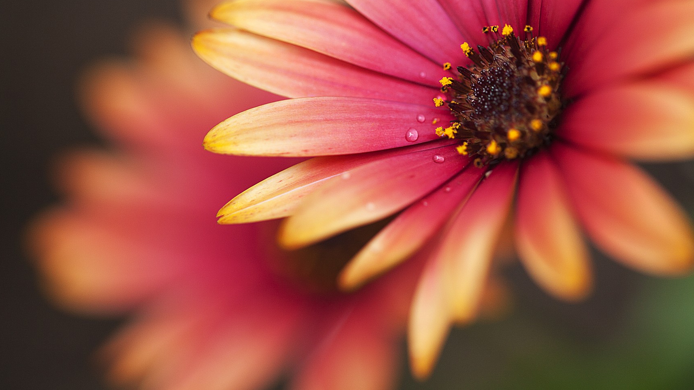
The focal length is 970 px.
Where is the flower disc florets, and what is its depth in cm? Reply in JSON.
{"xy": [504, 96], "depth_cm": 10.8}
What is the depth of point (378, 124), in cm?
9.8
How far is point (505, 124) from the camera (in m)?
0.105
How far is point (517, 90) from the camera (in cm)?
10.7
